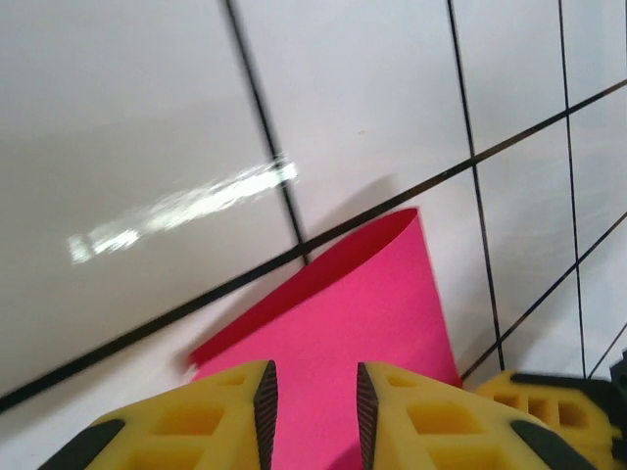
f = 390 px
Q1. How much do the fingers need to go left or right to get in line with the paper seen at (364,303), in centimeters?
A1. 1.7 cm right.

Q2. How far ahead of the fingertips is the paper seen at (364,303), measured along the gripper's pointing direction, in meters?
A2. Roughly 0.044 m.

